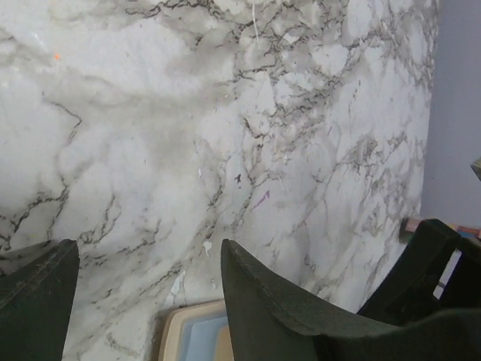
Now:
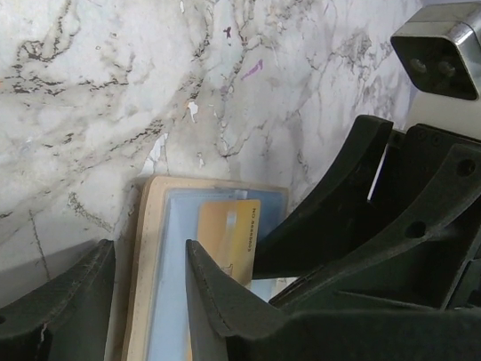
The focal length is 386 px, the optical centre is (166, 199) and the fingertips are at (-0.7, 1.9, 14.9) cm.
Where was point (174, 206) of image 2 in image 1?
[190, 332]
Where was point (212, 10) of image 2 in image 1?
[224, 166]
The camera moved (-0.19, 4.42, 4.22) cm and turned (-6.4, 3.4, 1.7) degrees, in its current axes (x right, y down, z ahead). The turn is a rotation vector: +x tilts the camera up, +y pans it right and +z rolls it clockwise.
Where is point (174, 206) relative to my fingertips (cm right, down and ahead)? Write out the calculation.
Same point in image 1: (190, 332)
Lens distortion: small
Corrected for the turn = (190, 332) rotated by (6.4, -3.4, -1.7) degrees = (170, 285)
Shift in y = 285 − 206 = 79 px
Pixels from centre = 285 − 199 = 86 px
Depth = (focal length × move down − pixels from centre × move ahead) ÷ shift = (386 × 4.42 − 86 × 4.22) ÷ 79 = (1706.12 − 362.92) ÷ 79 = 1343.2 ÷ 79 = 17.0 cm
Right of the camera = (x − centre x) × depth ÷ focal length = (174 − 166) × 17.0 ÷ 386 = 0.4 cm
Down from the camera = (y − centre y) × depth ÷ focal length = (206 − 199) × 17.0 ÷ 386 = 0.3 cm
From the fingertips = (right, down, depth) − fingertips = (0.4, 0.3, 17.0) − (-0.7, 1.9, 14.9) = (1.1, -1.6, 2.1) cm
If I closed now, would that point be between the fingertips? no
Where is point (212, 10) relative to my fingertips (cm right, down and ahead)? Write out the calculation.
Same point in image 1: (224, 166)
Lens distortion: small
Corrected for the turn = (224, 166) rotated by (6.4, -3.4, -1.7) degrees = (200, 121)
Shift in y = 121 − 10 = 111 px
Pixels from centre = 121 − 199 = -78 px
Depth = (focal length × move down − pixels from centre × move ahead) ÷ shift = (386 × 4.42 − (-78) × 4.22) ÷ 111 = (1706.12 − (-329.16)) ÷ 111 = 2035.28 ÷ 111 = 18.3 cm
Right of the camera = (x − centre x) × depth ÷ focal length = (212 − 166) × 18.3 ÷ 386 = 2.2 cm
Down from the camera = (y − centre y) × depth ÷ focal length = (10 − 199) × 18.3 ÷ 386 = -9.0 cm
From the fingertips = (right, down, depth) − fingertips = (2.2, -9.0, 18.3) − (-0.7, 1.9, 14.9) = (2.9, -10.9, 3.4) cm
If I closed now, would that point be between the fingertips? no
